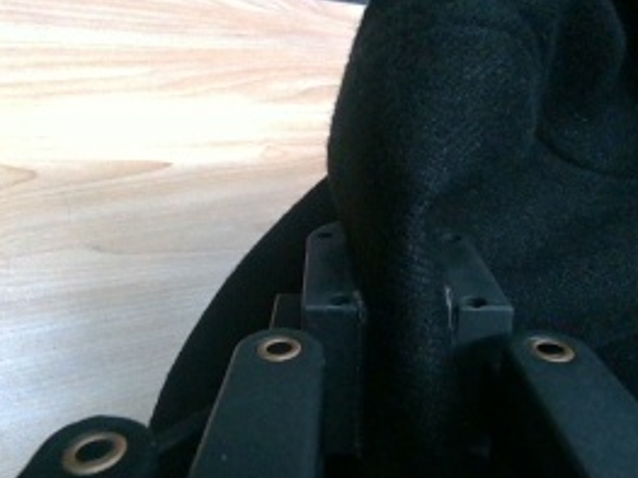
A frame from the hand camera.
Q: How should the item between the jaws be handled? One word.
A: Gently
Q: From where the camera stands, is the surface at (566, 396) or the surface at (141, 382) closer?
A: Pretty sure it's the surface at (566, 396).
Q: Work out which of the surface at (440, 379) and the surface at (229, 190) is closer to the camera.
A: The nearer one is the surface at (440, 379).
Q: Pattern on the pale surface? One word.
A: Woodgrain
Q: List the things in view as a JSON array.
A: ["black fabric", "light wood-grain surface", "black gripper"]
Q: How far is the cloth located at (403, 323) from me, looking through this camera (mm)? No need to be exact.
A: Estimated at 79 millimeters.
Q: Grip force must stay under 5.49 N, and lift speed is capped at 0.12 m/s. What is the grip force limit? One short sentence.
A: The grip force must stay under 5.49 N.
